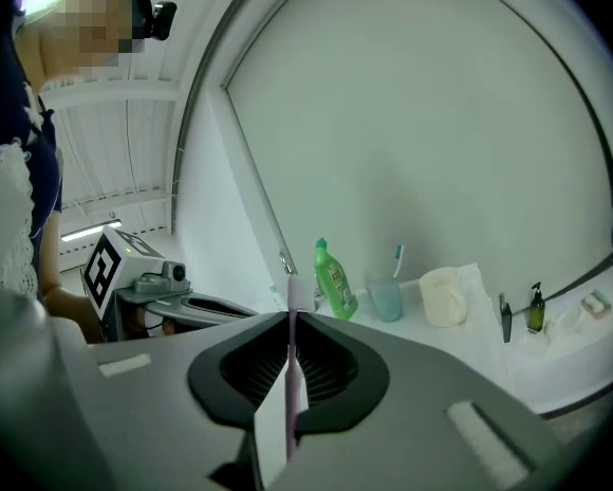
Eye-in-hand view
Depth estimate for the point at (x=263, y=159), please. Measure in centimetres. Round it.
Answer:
86 centimetres
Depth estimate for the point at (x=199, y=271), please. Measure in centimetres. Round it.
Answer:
208 centimetres
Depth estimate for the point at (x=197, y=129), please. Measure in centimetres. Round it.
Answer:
108 centimetres
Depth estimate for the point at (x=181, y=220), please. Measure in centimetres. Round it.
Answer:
233 centimetres
